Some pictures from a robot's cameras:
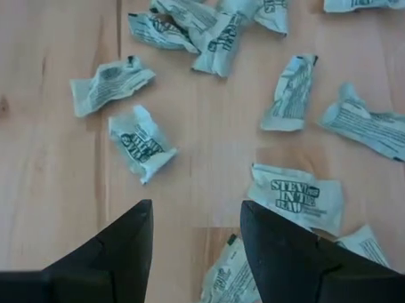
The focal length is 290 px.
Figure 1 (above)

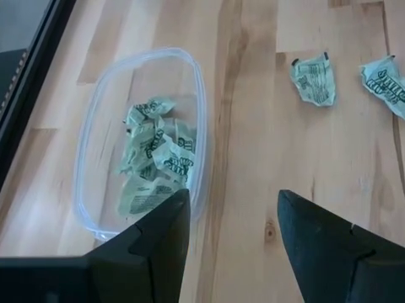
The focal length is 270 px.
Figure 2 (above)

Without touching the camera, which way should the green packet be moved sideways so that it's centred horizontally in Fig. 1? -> right
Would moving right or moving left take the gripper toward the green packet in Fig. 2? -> right
